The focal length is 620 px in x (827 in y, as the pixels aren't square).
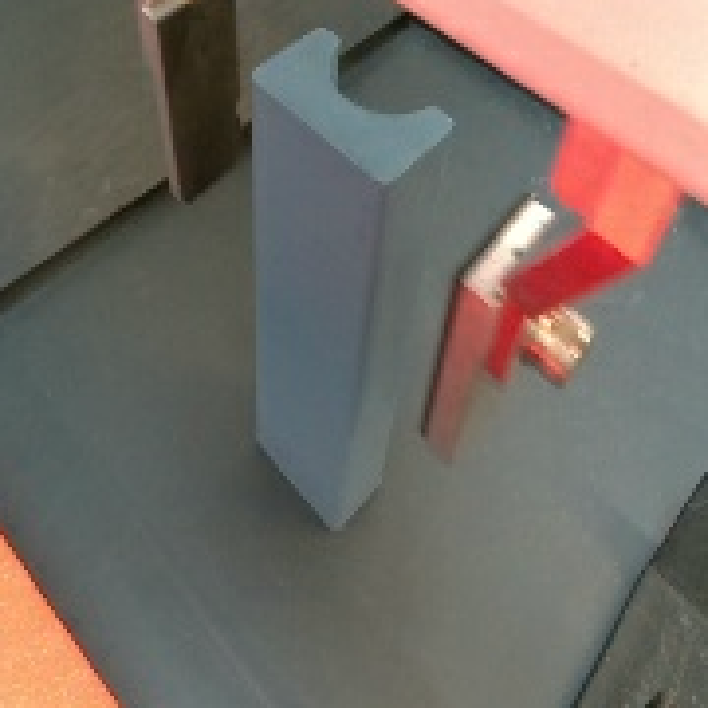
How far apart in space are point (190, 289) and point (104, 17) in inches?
3.47

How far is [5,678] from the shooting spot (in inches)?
4.32

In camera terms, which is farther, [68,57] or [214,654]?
[68,57]

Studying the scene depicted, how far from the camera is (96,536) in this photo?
179 mm

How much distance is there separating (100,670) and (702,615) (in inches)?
6.73

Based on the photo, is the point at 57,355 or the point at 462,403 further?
the point at 57,355

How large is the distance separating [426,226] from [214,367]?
0.105 m

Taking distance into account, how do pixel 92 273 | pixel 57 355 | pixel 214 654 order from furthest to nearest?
pixel 92 273 > pixel 57 355 > pixel 214 654

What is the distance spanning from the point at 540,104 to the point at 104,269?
22.0 cm

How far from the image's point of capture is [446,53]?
0.338 metres

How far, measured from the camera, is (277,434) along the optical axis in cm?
19.1

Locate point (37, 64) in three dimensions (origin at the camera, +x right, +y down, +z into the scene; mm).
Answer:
(-118, -81, 221)

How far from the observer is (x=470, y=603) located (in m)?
0.184

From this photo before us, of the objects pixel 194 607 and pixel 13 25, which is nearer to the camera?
pixel 194 607

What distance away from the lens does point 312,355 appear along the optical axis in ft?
0.517

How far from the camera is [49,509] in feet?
0.596

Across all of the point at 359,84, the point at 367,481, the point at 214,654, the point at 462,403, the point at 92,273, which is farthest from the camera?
the point at 359,84

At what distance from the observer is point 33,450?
0.191m

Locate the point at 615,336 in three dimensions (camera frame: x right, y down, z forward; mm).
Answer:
(99, -5, 246)

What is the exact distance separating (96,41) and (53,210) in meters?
0.054

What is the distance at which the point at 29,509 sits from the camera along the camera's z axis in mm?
181

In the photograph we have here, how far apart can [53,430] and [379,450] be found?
10.9cm

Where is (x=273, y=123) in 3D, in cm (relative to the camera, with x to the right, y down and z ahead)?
(-1.7, -3.6, 13.0)
